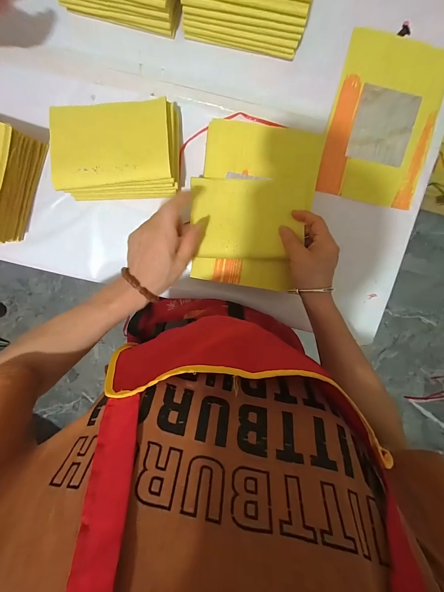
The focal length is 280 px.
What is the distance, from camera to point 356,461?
20.3 centimetres

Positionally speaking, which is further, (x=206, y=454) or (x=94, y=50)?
(x=94, y=50)

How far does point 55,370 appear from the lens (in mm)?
309

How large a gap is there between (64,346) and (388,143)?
53.0cm

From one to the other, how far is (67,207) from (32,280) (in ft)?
3.785

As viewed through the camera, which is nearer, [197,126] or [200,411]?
[200,411]

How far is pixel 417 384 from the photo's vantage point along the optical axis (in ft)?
5.073

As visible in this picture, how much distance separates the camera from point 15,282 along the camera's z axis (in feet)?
4.421

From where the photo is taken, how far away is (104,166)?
0.346m

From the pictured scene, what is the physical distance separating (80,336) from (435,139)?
0.570 m

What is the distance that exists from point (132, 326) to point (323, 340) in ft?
0.887

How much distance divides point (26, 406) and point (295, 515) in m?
0.228

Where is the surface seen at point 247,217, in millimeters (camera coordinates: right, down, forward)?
(34, -112, 390)

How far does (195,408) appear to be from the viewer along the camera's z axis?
204 mm

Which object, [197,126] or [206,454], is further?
[197,126]

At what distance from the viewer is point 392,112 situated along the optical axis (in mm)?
414

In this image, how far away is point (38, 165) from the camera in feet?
1.332

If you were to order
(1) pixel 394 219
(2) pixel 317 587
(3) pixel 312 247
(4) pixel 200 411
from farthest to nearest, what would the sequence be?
(1) pixel 394 219, (3) pixel 312 247, (4) pixel 200 411, (2) pixel 317 587

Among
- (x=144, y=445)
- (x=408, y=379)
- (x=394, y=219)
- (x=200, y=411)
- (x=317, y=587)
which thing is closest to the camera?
(x=317, y=587)

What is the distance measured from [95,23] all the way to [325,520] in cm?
61.9

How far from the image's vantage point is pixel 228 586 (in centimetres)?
14.0

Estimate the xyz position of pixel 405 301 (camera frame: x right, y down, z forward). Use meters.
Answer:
(0.918, 0.018, 1.467)

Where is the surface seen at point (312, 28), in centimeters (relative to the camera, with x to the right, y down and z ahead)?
(12.9, -38.4, 38.1)
